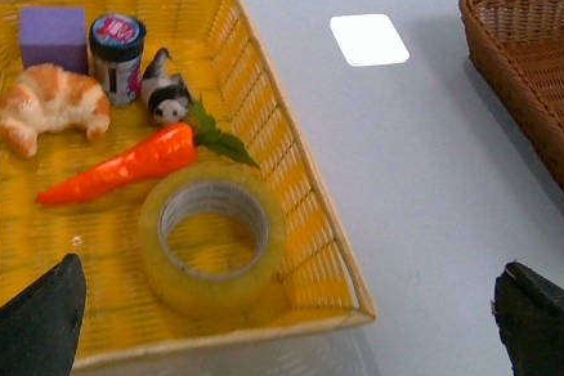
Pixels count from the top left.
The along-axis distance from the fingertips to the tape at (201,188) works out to eleven inches.
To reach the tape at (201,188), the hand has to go left.
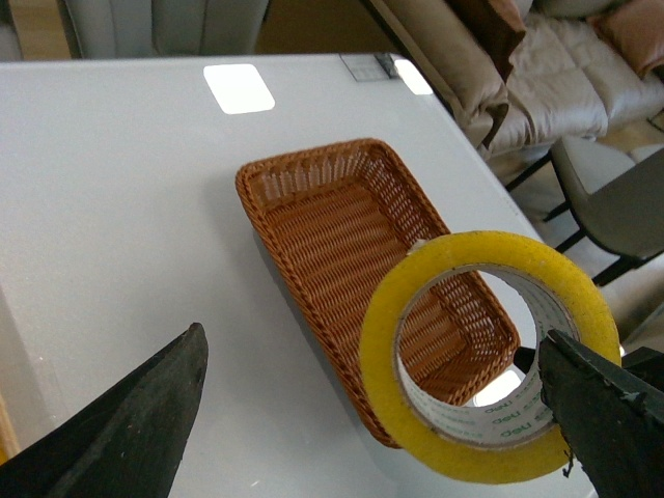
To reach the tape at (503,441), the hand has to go right.
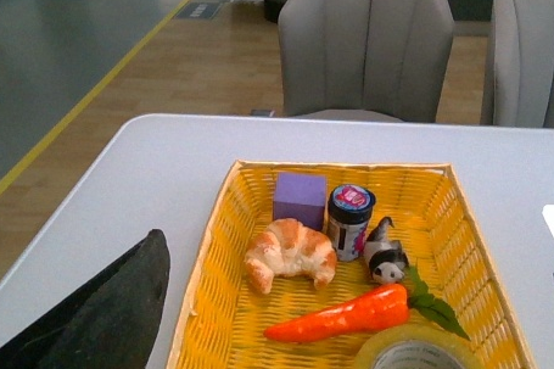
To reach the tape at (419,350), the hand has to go right.
